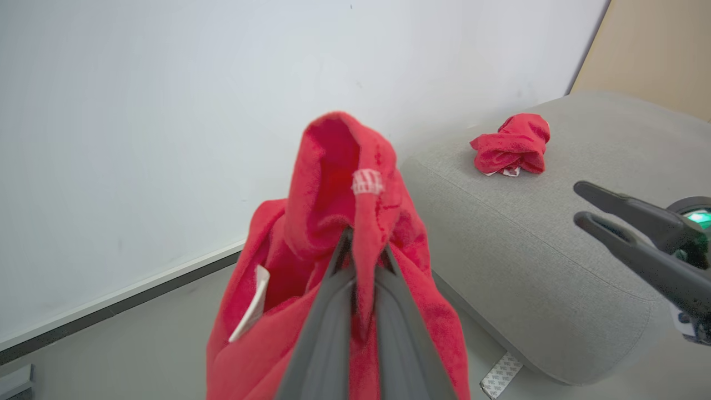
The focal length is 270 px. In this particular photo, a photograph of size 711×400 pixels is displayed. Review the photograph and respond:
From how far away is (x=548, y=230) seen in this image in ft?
1.474

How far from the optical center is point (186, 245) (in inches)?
26.98

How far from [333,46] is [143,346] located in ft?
2.686

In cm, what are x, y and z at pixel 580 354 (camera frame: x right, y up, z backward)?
(36.5, -23.0, -42.4)

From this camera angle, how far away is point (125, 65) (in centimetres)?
43.6

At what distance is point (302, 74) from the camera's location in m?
0.613

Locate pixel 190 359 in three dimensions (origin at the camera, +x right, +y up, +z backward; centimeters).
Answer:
(-36.8, -32.7, -58.7)

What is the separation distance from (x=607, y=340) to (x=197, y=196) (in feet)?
2.701

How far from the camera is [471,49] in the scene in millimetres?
858

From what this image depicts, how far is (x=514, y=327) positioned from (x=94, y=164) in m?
0.847

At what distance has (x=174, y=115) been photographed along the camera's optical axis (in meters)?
0.516

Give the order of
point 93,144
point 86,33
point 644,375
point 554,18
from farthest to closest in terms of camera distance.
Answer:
point 554,18, point 644,375, point 93,144, point 86,33

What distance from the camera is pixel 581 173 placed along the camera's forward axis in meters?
0.518

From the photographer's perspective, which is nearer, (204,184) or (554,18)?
(204,184)

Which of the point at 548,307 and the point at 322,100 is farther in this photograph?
the point at 322,100

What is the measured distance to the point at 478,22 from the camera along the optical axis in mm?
808

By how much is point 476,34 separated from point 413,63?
0.263 metres

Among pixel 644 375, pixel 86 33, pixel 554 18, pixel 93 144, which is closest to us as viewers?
pixel 86 33

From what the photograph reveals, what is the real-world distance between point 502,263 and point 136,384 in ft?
2.545

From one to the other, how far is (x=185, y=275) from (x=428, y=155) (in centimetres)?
70.5

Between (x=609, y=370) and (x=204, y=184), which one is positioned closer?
(x=609, y=370)

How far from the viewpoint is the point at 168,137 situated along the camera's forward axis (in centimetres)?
53.1

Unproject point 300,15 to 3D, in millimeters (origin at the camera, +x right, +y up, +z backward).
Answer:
(-114, 404, -543)
